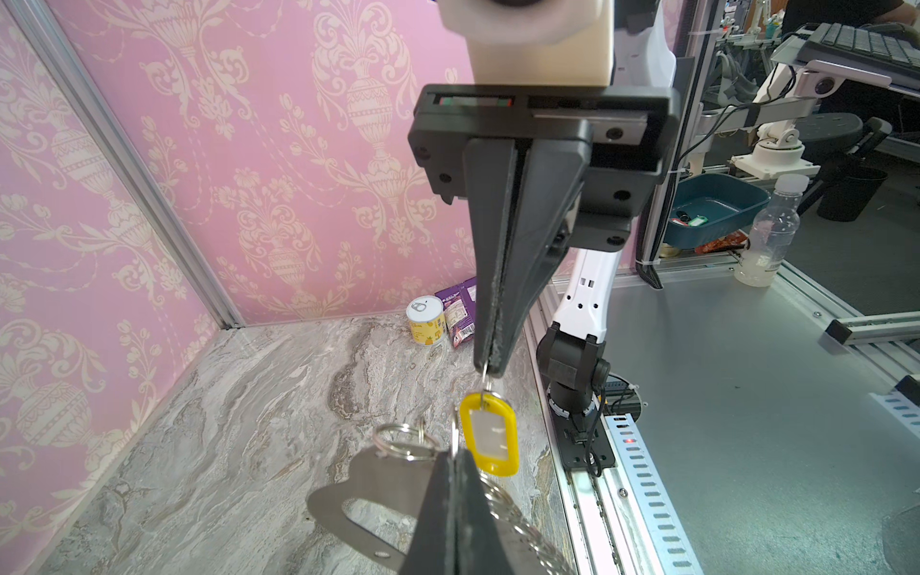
Could a parallel gripper set to 100 millimeters close around the small can? Reply YES or NO.

YES

Looking at this photo, what's the depth of the purple packet?

711 millimeters

